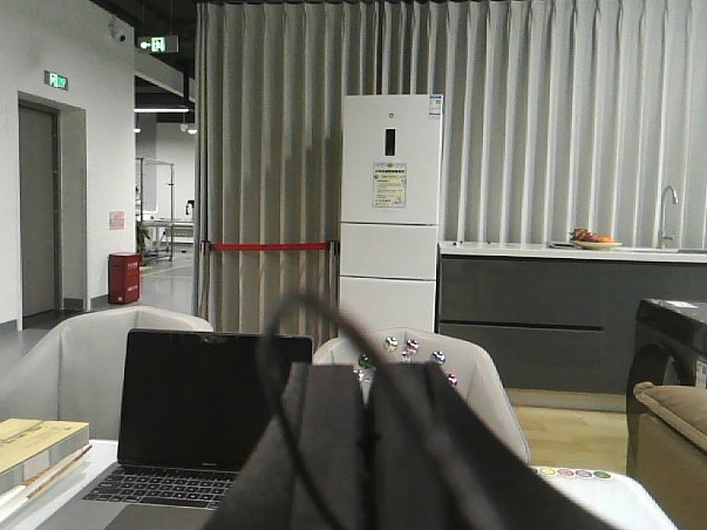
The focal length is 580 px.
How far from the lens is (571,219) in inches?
152.32

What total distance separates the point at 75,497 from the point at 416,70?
3.626 m

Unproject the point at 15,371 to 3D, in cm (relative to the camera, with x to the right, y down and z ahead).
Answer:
(-70.5, 22.1, 122.6)

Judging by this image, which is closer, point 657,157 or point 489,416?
point 489,416

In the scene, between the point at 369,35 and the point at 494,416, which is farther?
the point at 369,35

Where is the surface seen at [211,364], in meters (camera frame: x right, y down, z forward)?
(-0.223, 0.155, 0.913)

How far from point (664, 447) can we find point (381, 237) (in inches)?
80.70

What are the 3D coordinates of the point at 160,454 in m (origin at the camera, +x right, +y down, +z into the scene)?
(-0.300, 0.293, 0.910)

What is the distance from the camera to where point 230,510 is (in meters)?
0.074

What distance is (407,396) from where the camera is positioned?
0.099 metres

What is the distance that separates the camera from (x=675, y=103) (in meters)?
3.651

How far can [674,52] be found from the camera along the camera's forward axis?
3619 mm

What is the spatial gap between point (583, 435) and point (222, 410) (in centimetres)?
256.7

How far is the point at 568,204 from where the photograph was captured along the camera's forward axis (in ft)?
12.638

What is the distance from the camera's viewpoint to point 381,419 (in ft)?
0.324

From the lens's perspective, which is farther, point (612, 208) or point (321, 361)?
point (612, 208)

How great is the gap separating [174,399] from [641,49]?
3796 mm

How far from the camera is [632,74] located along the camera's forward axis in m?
3.680

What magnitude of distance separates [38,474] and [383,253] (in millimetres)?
2676

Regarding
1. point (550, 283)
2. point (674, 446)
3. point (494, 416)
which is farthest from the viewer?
point (550, 283)

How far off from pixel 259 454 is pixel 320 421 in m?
0.014

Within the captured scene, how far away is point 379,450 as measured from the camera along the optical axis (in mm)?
92

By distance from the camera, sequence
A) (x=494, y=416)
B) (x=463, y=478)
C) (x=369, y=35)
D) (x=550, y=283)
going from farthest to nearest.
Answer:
(x=369, y=35) > (x=550, y=283) > (x=494, y=416) > (x=463, y=478)
